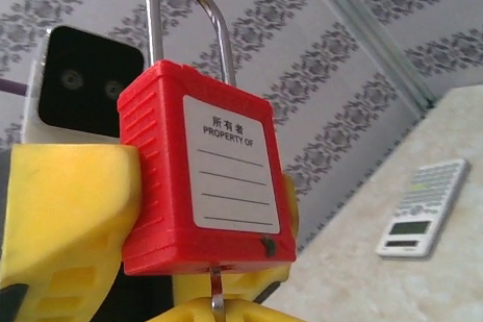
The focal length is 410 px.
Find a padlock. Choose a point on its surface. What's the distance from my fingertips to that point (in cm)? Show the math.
Where the fingertips would meet: at (219, 318), depth ≈ 9.3 cm
Padlock: at (214, 212), depth ≈ 8.6 cm
Forward = object depth − fingertip depth = 8.6 − 9.3 = -0.7 cm
Right of the fingertips ≈ -0.1 cm
Down from the fingertips ≈ -2.5 cm
Distance = √(forward² + right² + down²) = √((-0.7)² + (-0.1)² + (-2.5)²) = 2.6 cm
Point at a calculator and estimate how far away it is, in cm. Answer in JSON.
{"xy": [423, 211], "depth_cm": 55.0}
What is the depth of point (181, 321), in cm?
7.9
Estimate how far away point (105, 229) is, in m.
0.084
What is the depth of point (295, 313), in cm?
61.3
